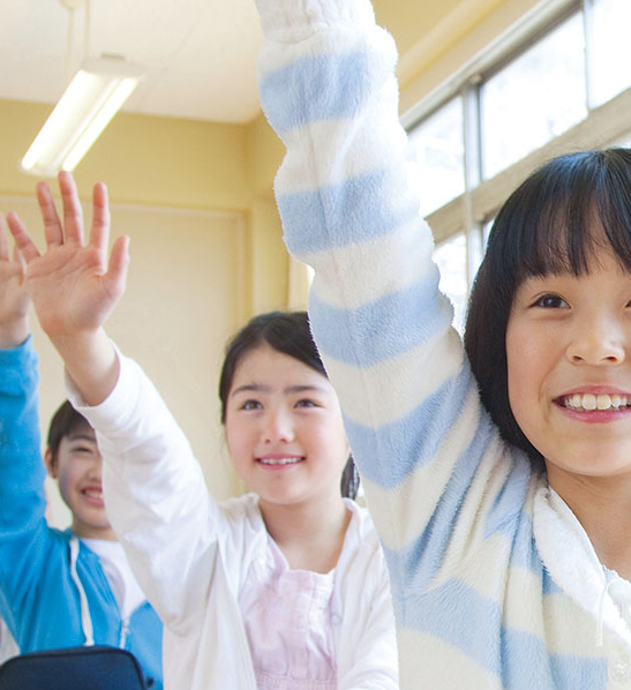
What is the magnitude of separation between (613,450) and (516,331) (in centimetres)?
12

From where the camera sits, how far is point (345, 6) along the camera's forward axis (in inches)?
34.5

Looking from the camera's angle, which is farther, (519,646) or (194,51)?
(194,51)

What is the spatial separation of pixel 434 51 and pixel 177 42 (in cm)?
139

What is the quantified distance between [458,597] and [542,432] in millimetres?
137

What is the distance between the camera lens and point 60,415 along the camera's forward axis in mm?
3060

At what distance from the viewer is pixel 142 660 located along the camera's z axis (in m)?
2.63

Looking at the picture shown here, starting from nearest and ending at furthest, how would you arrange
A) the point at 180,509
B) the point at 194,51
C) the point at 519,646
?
the point at 519,646
the point at 180,509
the point at 194,51

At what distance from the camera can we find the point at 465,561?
0.88 metres

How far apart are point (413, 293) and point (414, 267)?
0.02 meters

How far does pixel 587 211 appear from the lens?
0.92 meters

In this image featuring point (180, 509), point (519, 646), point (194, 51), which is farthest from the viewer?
point (194, 51)

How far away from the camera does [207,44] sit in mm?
5981

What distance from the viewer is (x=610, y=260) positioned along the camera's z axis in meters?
0.90

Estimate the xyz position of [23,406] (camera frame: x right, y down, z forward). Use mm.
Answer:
(-606, 129, 2566)

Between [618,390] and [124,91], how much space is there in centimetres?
439

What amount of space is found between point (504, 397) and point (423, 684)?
24 centimetres

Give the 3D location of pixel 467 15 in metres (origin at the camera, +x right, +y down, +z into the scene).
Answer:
(0.61, -1.33, 4.88)

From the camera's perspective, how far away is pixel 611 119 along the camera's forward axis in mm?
3962

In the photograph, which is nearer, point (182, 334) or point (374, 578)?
point (374, 578)

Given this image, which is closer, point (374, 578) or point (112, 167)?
point (374, 578)

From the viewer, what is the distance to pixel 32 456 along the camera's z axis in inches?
99.8

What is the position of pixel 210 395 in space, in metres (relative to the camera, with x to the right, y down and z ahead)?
(-0.59, 0.28, 6.89)
